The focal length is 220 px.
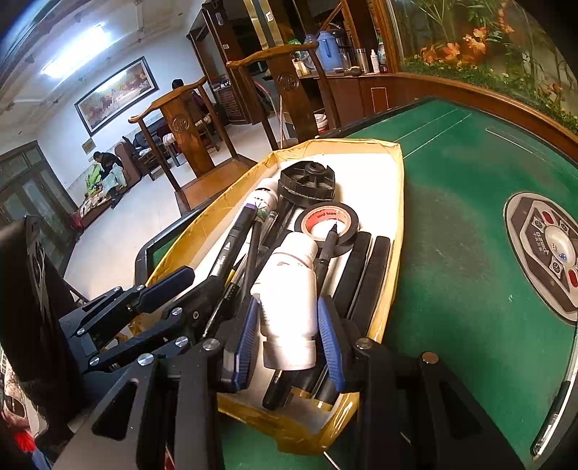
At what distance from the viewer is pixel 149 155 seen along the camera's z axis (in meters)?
3.086

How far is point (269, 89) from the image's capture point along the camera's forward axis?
3212mm

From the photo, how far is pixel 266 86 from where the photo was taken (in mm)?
3224

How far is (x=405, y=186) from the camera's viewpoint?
9.29 inches

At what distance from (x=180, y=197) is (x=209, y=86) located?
3.993m

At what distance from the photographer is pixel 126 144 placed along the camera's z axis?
9.766ft

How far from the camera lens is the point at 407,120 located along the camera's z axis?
36.6 cm

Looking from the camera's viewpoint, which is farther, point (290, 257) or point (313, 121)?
point (313, 121)

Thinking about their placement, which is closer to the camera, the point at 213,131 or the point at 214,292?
the point at 214,292

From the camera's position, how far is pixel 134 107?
3.144 meters

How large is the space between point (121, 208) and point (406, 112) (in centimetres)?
394.0

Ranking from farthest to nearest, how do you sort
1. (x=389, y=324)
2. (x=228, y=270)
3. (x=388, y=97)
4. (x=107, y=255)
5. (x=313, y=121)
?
(x=107, y=255)
(x=388, y=97)
(x=313, y=121)
(x=228, y=270)
(x=389, y=324)

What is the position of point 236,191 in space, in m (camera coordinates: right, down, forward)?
(-0.063, -0.062, 0.260)

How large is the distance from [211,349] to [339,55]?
1791mm

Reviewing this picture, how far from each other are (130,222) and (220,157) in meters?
1.487

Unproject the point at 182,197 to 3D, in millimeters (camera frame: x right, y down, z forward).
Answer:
(-524, -226, 1000)

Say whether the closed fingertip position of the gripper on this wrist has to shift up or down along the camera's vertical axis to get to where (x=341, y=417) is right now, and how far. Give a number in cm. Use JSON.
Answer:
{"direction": "down", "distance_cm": 4.3}

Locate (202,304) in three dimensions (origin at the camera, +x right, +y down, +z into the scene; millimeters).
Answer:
(-57, 41, 137)

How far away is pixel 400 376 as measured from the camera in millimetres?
63

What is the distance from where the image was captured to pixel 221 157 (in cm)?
273.3

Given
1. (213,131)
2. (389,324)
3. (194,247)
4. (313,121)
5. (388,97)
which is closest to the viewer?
(389,324)

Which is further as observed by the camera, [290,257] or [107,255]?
[107,255]

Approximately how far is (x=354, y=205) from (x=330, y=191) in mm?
30

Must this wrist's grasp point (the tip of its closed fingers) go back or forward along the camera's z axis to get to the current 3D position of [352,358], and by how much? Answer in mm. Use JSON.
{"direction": "back", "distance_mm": 56}

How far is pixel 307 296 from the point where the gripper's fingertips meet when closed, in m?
0.020

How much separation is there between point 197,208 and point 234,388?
0.289 m

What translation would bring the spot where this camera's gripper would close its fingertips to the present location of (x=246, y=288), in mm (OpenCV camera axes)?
(-34, -1, 40)
